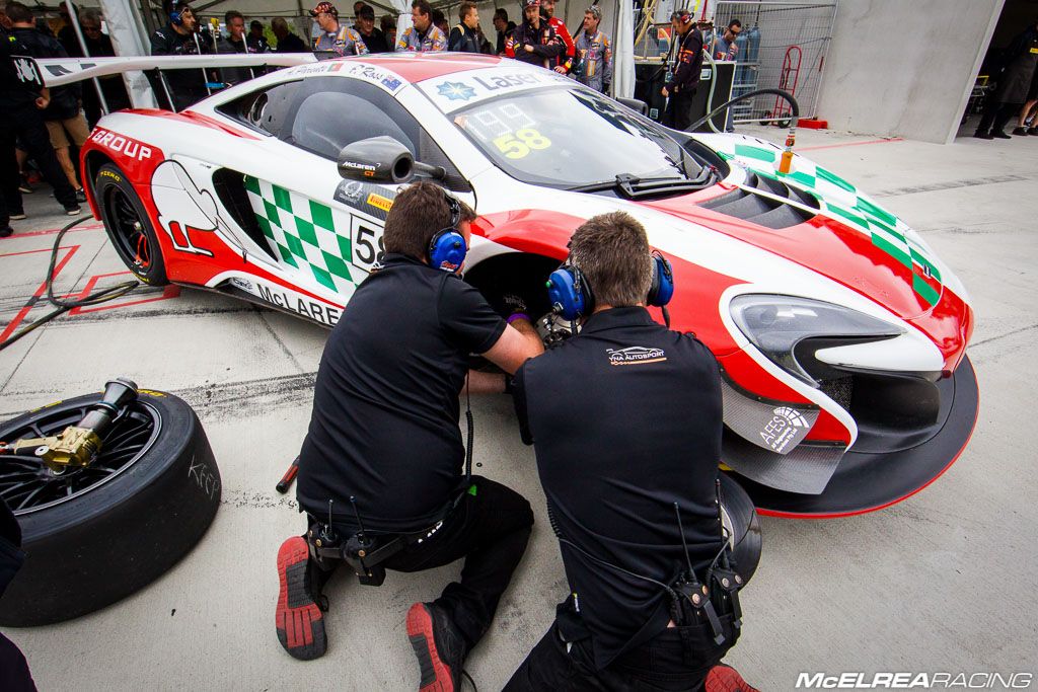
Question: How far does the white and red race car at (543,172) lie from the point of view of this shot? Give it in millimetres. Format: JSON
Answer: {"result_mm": 2397}

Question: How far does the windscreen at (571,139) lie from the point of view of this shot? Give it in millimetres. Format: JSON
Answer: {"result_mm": 2574}

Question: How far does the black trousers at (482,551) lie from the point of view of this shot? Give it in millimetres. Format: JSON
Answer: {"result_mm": 1919}

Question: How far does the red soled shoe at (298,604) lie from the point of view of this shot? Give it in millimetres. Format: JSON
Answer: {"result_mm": 1793}

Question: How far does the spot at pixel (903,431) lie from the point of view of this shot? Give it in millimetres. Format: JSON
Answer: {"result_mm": 1969}

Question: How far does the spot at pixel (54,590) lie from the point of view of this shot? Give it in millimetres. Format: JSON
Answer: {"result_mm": 1771}

